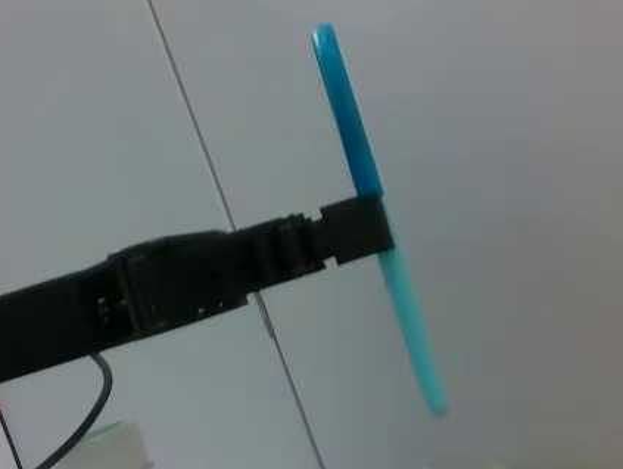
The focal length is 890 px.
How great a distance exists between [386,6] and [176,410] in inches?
14.40

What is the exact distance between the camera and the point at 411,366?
0.550 m

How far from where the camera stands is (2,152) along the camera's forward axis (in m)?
0.767

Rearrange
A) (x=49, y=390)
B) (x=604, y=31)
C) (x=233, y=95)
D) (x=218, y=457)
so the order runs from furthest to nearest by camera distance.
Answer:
1. (x=49, y=390)
2. (x=218, y=457)
3. (x=233, y=95)
4. (x=604, y=31)

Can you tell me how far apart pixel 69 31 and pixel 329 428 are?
34.9 cm

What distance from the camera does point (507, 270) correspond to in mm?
495

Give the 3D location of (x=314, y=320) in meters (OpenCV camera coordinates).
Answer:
(0.002, 0.057, 0.589)

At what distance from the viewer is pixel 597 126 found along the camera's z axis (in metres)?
0.447

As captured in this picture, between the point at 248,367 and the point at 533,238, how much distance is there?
24.7 cm

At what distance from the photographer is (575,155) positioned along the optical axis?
457 millimetres

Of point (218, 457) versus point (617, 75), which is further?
point (218, 457)

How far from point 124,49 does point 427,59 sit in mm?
248

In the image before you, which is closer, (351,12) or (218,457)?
(351,12)

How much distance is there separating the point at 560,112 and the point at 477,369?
15.7 centimetres

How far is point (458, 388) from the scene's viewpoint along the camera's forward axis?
0.532 metres

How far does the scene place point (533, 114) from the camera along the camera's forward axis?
46.5cm

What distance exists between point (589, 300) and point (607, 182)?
6.4cm

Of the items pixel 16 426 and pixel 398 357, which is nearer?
pixel 398 357

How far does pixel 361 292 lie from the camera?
559mm

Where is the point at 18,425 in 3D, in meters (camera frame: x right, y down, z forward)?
(-0.284, 0.185, 0.861)

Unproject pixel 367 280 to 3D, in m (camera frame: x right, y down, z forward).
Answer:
(0.035, 0.029, 0.554)

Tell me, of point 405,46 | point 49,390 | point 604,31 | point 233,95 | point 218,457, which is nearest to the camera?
point 604,31

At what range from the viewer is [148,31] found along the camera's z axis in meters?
0.620
